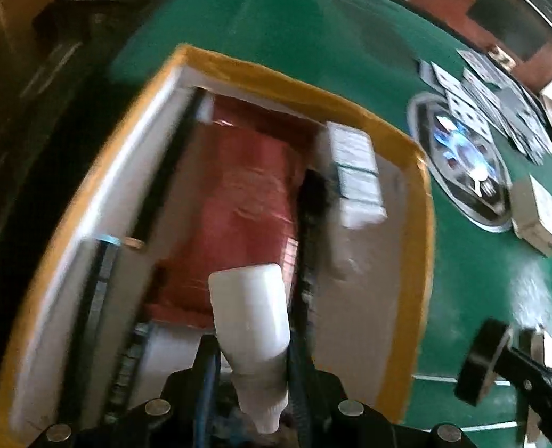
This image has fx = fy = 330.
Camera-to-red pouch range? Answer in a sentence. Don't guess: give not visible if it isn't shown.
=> Measured from the camera, the red pouch is 20.3 cm away.
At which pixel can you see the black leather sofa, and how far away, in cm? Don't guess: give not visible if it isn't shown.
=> not visible
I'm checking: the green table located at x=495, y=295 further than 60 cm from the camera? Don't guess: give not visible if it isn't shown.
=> no
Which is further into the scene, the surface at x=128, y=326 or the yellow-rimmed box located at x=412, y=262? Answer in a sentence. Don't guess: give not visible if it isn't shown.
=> Between the yellow-rimmed box located at x=412, y=262 and the surface at x=128, y=326, the one that lies farther from the camera is the yellow-rimmed box located at x=412, y=262.
